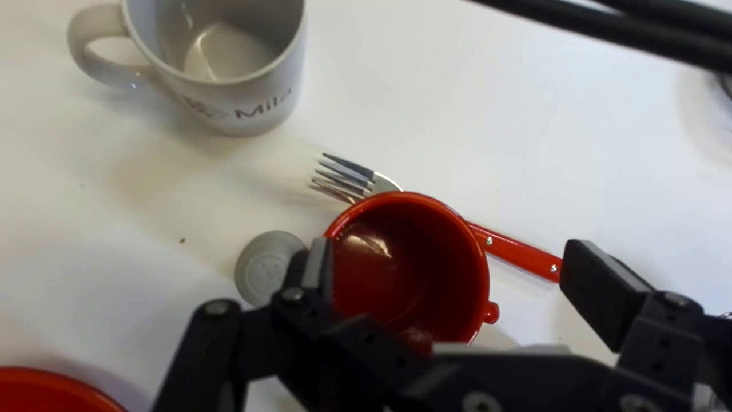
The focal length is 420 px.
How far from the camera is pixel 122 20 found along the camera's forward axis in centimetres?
20.6

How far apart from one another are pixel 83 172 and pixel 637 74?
41.7 centimetres

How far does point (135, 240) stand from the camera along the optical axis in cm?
27.0

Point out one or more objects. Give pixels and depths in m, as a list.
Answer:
- red-handled fork (514, 249): 0.294 m
- cup (409, 269): 0.289 m
- grey shaker (266, 269): 0.221 m

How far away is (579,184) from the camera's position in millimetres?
322

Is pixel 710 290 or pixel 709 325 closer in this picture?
pixel 709 325

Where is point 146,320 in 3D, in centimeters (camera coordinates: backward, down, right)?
(-26.6, 7.1, -13.9)

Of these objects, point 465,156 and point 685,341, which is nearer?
point 685,341

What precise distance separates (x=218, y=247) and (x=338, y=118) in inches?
4.76

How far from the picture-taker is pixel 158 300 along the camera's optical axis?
26.8 cm

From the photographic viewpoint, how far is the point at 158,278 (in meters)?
0.27

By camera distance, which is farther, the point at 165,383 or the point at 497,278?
the point at 497,278

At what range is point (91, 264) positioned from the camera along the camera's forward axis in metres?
0.26

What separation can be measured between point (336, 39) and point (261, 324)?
0.25 metres

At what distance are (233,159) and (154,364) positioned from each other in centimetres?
13.9

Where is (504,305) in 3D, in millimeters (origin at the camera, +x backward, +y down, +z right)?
(-301, 70, 99)

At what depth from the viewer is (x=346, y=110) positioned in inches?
11.81

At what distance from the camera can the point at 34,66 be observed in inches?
10.68
